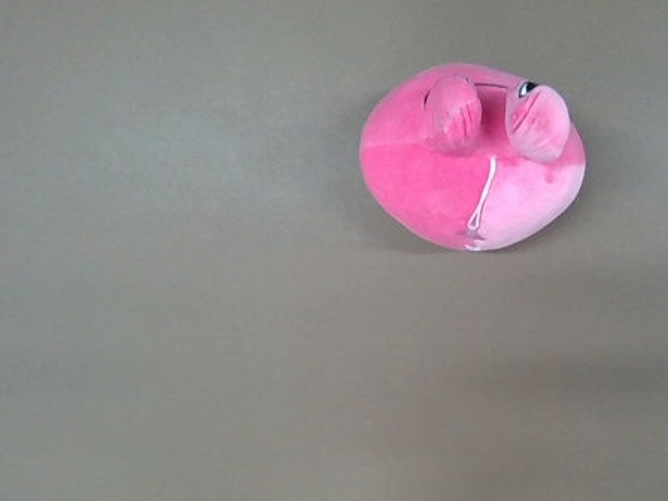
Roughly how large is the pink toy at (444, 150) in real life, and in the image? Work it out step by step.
True span ≈ 18.2 cm
Opposite edges: (364, 127), (577, 188)
Span in pixels = √((577 − 364)² + (188 − 127)²) = 222 px
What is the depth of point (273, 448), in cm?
63.4
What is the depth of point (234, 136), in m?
0.565
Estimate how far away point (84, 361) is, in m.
0.618
